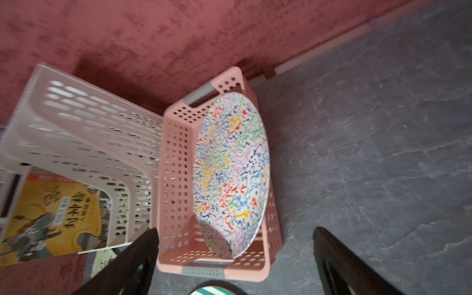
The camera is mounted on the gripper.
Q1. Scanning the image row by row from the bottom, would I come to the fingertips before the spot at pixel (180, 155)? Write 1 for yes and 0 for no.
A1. 1

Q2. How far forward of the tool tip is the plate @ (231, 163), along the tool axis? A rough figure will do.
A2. 17 cm

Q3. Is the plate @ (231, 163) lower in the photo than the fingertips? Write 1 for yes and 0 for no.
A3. 0

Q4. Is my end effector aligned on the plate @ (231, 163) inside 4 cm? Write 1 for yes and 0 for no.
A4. 0

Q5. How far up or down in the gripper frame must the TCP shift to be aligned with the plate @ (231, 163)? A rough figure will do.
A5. down 6 cm

